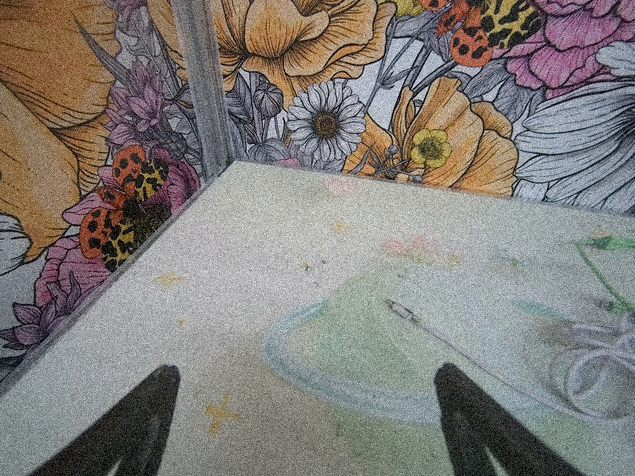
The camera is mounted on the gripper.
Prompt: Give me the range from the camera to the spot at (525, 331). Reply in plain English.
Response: About 9.5 inches from the camera.

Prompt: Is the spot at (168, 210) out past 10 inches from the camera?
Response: Yes

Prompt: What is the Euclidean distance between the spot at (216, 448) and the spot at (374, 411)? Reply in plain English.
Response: About 4.1 inches apart.

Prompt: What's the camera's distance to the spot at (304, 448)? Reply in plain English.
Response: Its depth is about 6.8 inches.

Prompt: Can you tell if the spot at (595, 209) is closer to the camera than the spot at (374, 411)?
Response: No

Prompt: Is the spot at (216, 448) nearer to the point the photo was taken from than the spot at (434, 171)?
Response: Yes

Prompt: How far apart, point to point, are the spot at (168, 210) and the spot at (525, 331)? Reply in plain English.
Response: ~17.8 inches

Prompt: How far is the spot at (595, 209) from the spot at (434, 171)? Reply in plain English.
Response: 9.5 inches

